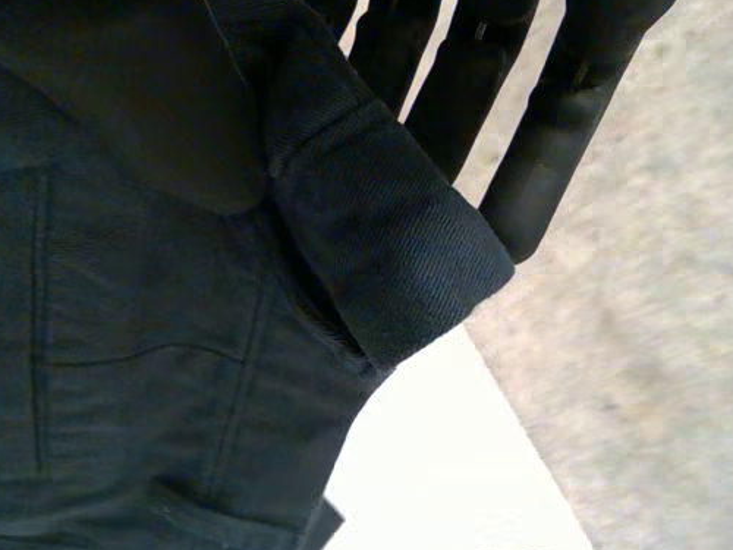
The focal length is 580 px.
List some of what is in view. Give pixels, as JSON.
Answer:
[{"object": "thick band", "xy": [409, 251]}, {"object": "pants", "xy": [85, 310]}]

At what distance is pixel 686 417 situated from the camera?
0.639 meters

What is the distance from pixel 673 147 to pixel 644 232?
9.3cm

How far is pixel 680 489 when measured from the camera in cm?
65.0

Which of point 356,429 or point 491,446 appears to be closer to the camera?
point 356,429

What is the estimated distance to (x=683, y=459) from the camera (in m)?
0.646

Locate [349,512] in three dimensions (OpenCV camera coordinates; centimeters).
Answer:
(-1.3, 17.0, 42.2)

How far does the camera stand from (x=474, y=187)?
72.2 cm

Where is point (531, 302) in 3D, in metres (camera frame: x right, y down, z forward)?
(0.196, 0.033, 0.706)

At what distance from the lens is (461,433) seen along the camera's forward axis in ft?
1.983

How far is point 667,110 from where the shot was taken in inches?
24.13

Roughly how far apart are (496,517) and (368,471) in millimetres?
183

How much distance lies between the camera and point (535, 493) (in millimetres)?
664

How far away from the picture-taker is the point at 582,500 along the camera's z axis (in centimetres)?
70.3

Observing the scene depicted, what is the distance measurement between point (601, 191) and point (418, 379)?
11.55 inches

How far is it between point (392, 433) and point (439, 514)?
3.00 inches

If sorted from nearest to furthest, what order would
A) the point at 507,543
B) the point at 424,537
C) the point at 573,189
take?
1. the point at 424,537
2. the point at 507,543
3. the point at 573,189

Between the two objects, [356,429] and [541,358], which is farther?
[541,358]
